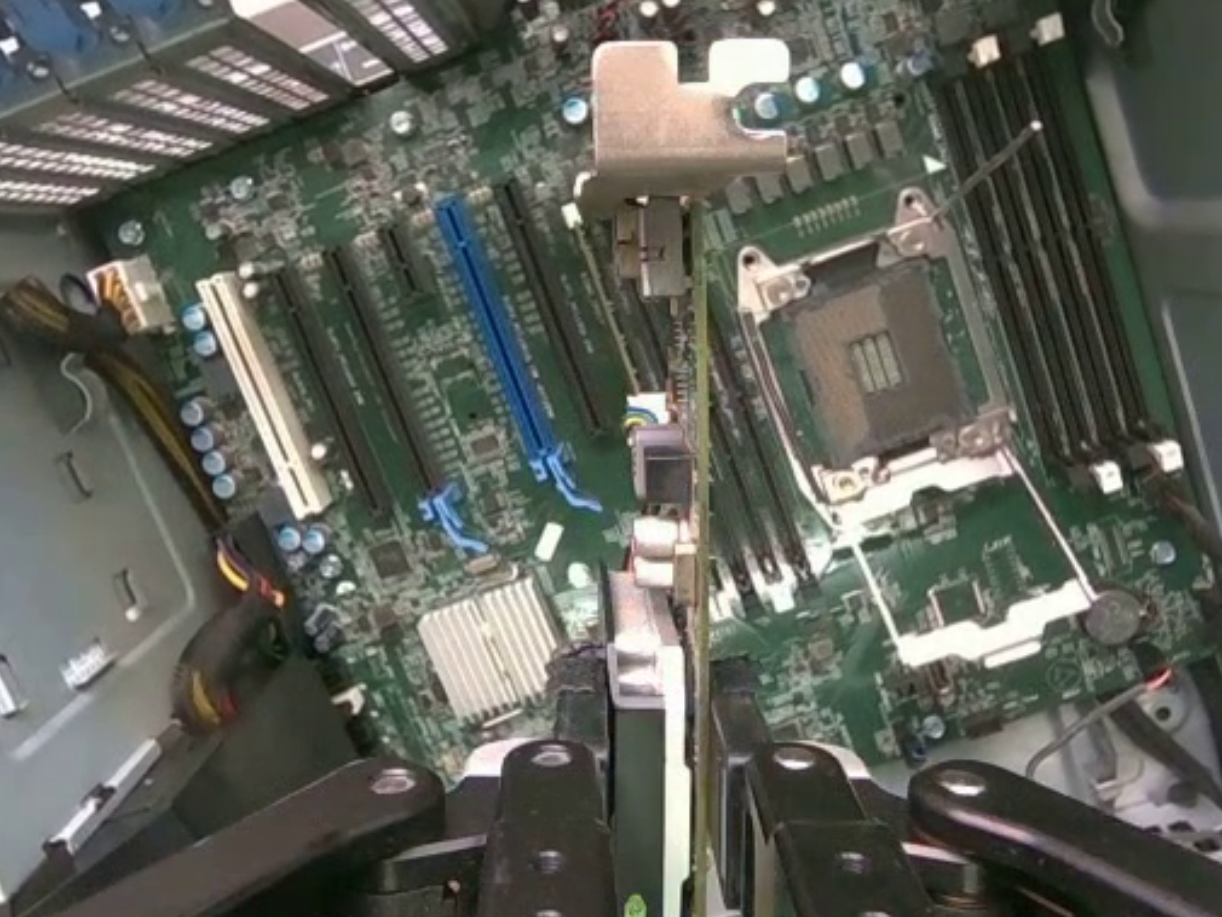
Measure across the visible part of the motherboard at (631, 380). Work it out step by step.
True size ≈ 30.5 cm
Edges: (265, 517), (1111, 202)
Size in pixels = √((1111 − 265)² + (517 − 202)²) = 903 px
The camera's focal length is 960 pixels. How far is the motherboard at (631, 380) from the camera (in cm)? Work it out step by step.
Distance = focal length × true size ÷ size in pixels = 960 × 30.5 ÷ 903 = 32.4 cm
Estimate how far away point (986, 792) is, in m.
0.10
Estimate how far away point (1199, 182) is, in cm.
27.4
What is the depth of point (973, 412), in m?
0.32
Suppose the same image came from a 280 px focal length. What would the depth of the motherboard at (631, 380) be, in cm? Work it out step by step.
Distance = focal length × true size ÷ size in pixels = 280 × 30.5 ÷ 903 = 9.5 cm
